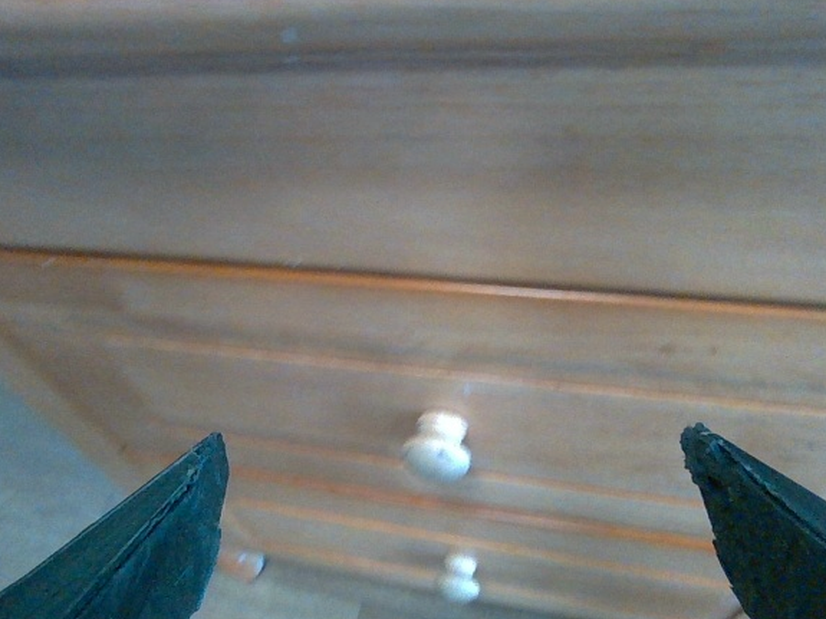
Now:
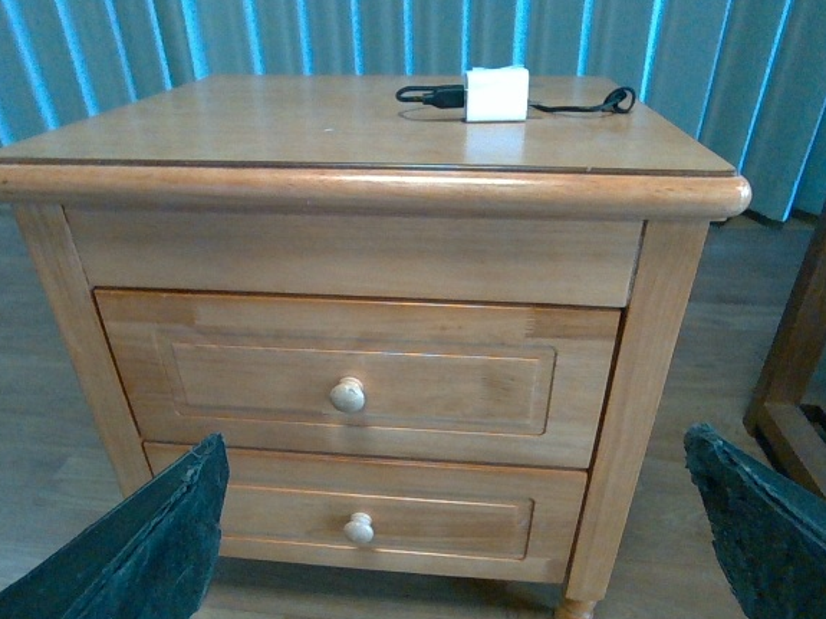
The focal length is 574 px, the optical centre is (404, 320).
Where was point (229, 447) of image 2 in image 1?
[245, 469]
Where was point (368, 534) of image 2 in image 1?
[471, 595]
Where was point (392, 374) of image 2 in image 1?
[529, 415]
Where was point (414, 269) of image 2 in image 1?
[619, 221]
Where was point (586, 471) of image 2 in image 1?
out of view
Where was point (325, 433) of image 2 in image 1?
[397, 473]
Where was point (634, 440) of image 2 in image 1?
out of view
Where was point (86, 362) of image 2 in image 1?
out of view
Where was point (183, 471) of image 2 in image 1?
on the gripper
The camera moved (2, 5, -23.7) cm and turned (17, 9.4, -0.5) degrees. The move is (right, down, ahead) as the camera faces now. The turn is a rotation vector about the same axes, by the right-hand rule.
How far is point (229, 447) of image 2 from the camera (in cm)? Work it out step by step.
Match in image 1: (245, 469)
Lens distortion: small
With the camera's turn undone = (245, 469) rotated by (-17, -9.4, 0.5) degrees = (103, 689)
Shift in y = 689 - 447 = 242 px
Pixels from centre = 689 - 320 = 369 px
Depth = (focal length * move down - pixels from centre * move ahead) / shift = (574 * 5 - 369 * (-23.7)) / 242 = (2870 - (-8745.3)) / 242 = 11615.3 / 242 = 48.0 cm
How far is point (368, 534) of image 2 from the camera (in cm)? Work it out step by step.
Match in image 1: (471, 595)
Lens distortion: small
With the camera's turn undone = (471, 595) rotated by (-17, -9.4, 0.5) degrees = (376, 845)
Shift in y = 845 - 534 = 311 px
Pixels from centre = 845 - 320 = 525 px
Depth = (focal length * move down - pixels from centre * move ahead) / shift = (574 * 5 - 525 * (-23.7)) / 311 = (2870 - (-12442.5)) / 311 = 15312.5 / 311 = 49.2 cm
